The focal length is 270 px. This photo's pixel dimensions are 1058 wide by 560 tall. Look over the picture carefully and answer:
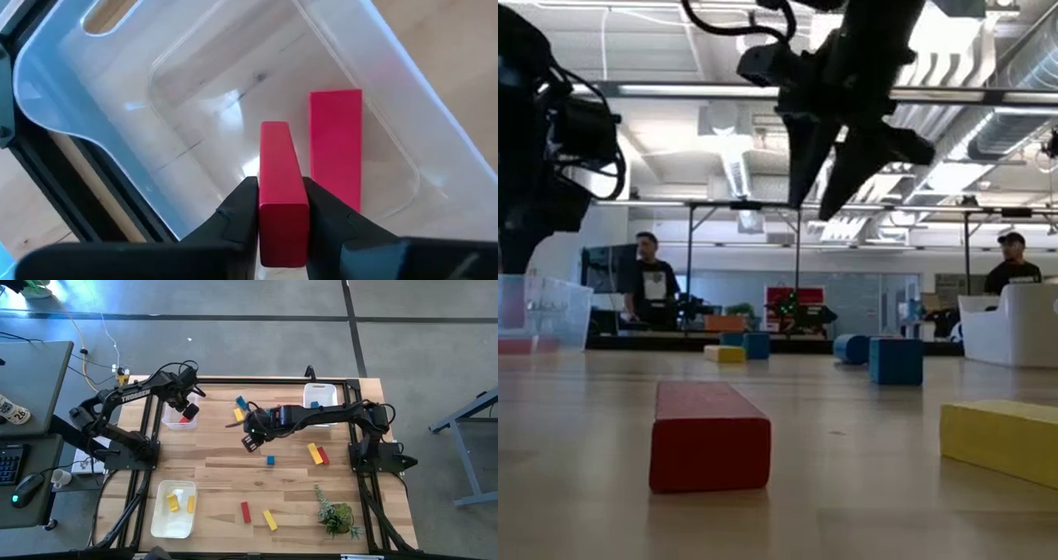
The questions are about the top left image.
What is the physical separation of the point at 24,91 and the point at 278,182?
4.76 inches

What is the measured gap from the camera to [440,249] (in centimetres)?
3.7

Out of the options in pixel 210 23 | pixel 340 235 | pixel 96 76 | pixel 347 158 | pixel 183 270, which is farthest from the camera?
pixel 96 76

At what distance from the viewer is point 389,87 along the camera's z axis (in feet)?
0.523

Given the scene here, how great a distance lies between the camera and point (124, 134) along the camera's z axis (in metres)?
0.207

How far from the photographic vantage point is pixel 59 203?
0.214m

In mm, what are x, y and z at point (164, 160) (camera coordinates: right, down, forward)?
(-64, 16, 204)

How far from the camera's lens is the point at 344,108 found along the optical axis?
0.150 metres

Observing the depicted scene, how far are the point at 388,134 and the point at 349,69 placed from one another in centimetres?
4.7

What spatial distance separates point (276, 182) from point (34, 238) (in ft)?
0.925

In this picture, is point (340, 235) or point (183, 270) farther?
point (340, 235)

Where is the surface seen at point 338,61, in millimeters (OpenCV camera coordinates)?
(55, -48, 163)

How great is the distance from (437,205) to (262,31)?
0.515 feet

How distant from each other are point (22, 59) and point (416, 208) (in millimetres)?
227

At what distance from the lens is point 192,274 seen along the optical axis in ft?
0.117

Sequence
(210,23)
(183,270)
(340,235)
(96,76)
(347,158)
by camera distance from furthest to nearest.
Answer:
1. (96,76)
2. (210,23)
3. (347,158)
4. (340,235)
5. (183,270)

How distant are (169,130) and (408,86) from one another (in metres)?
0.160

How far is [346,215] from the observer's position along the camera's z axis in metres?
0.073

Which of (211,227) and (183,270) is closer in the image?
(183,270)

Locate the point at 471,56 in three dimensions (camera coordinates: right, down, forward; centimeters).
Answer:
(12.4, -4.7, 14.7)

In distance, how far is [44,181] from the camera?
0.696 feet

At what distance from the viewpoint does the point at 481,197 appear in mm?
160
